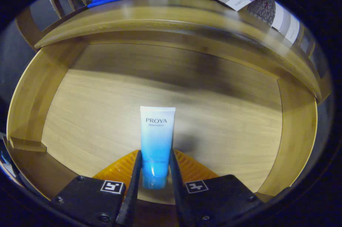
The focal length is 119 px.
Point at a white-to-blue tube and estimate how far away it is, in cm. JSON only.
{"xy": [157, 143], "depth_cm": 12.6}
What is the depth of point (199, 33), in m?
0.071
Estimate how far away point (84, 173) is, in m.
0.132
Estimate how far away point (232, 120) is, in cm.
15.5
